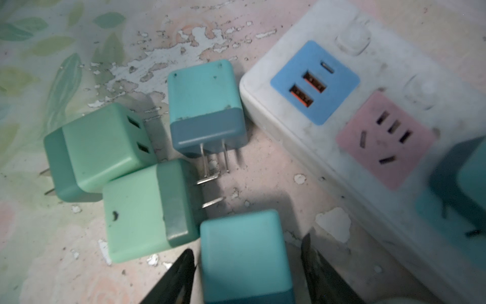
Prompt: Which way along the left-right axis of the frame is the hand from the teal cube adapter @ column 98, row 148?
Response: right

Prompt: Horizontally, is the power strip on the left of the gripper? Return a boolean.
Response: False

